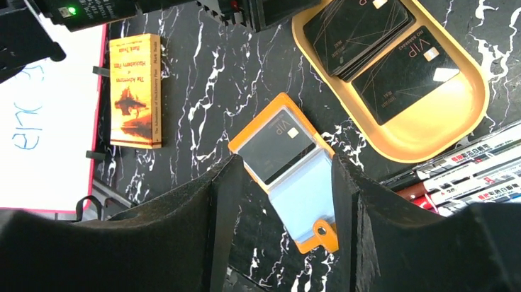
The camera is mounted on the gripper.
Q1. If you stood in front of the camera, facing it, which way, left or right, would you turn your head to look straight at the black credit card at (410, 72)?
A1. Left

Q2. Of the two sideways gaps around the black credit card at (410, 72), is the gap to the left border the smaller one?
A2. No

